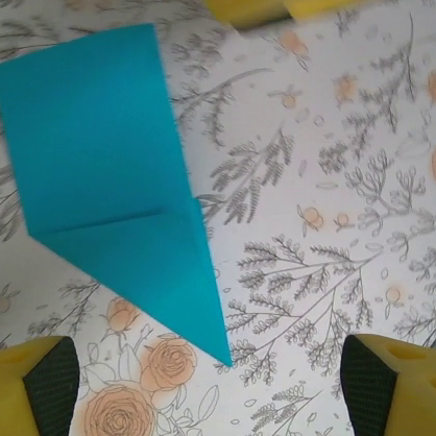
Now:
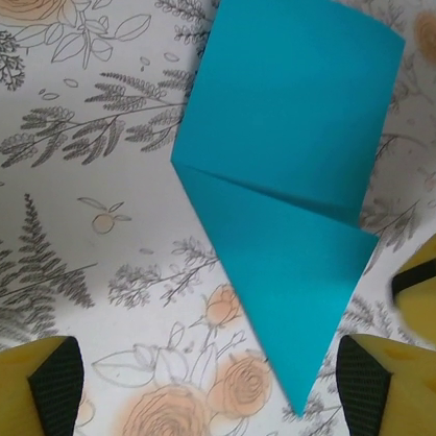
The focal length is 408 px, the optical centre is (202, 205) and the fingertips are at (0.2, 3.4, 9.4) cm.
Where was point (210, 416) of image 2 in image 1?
[149, 396]
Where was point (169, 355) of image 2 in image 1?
[94, 367]
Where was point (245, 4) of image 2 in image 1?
[16, 88]
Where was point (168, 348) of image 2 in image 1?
[91, 364]
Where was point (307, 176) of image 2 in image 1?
[135, 191]
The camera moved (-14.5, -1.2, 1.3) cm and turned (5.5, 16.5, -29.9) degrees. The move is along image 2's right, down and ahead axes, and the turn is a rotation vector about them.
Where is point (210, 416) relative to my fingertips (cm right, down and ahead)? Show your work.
Same point in image 1: (149, 396)
Lens distortion: small
Corrected for the turn = (149, 396) rotated by (-5.5, -16.5, 29.9) degrees = (-100, 377)
Parallax in x = -100 - 210 = -310 px
Pixels from centre = -100 - 202 = -302 px
Depth = (focal length · move right - pixels from centre · move ahead) / parallax = (408 · (-14.5) - (-302) · 1.3) / (-310) = (-5916 - (-392.6)) / (-310) = -5523.4 / (-310) = 17.8 cm
Right of the camera = (x - centre x) · depth / focal length = (210 - 202) · 17.8 / 408 = 0.3 cm
Down from the camera = (y - centre y) · depth / focal length = (416 - 205) · 17.8 / 408 = 9.2 cm
Offset = (right, down, depth) - fingertips = (0.3, 9.2, 17.8) - (0.2, 3.4, 9.4) = (0.1, 5.8, 8.4) cm
Between the fingers? no
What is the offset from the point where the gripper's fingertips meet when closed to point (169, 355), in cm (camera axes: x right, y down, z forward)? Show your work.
Same point in image 1: (94, 367)
Lens distortion: small
Corrected for the turn = (94, 367) rotated by (-5.5, -16.5, 29.9) degrees = (-146, 317)
Parallax in x = -146 - 169 = -315 px
Pixels from centre = -146 - 202 = -348 px
Depth = (focal length · move right - pixels from centre · move ahead) / parallax = (408 · (-14.5) - (-348) · 1.3) / (-315) = (-5916 - (-452.4)) / (-315) = -5463.6 / (-315) = 17.3 cm
Right of the camera = (x - centre x) · depth / focal length = (169 - 202) · 17.3 / 408 = -1.4 cm
Down from the camera = (y - centre y) · depth / focal length = (355 - 205) · 17.3 / 408 = 6.4 cm
Offset = (right, down, depth) - fingertips = (-1.4, 6.4, 17.3) - (0.2, 3.4, 9.4) = (-1.6, 3.0, 7.9) cm
Between the fingers? no
